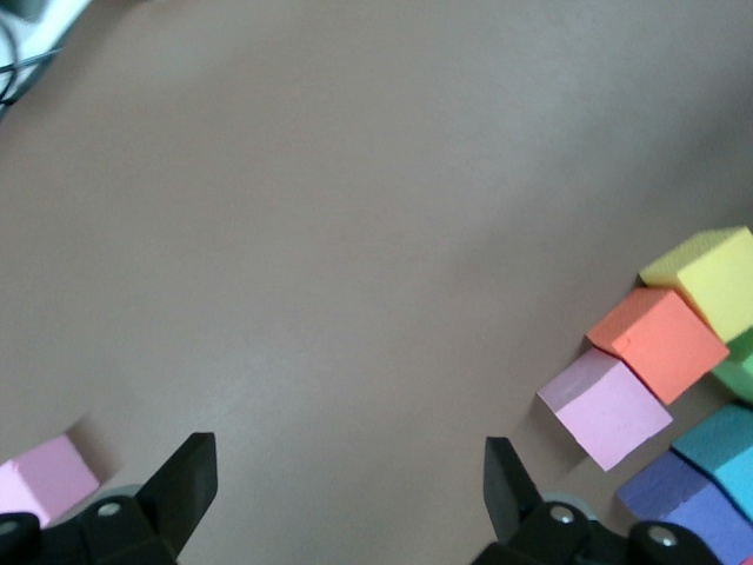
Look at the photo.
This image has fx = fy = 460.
10 centimetres wide hole, the pink cube @ (605,409) pass or not
Reply YES or NO.
YES
What's the depth of the pink cube @ (605,409) in this frame? Reply in plain English.
The pink cube @ (605,409) is at a depth of 33.9 centimetres.
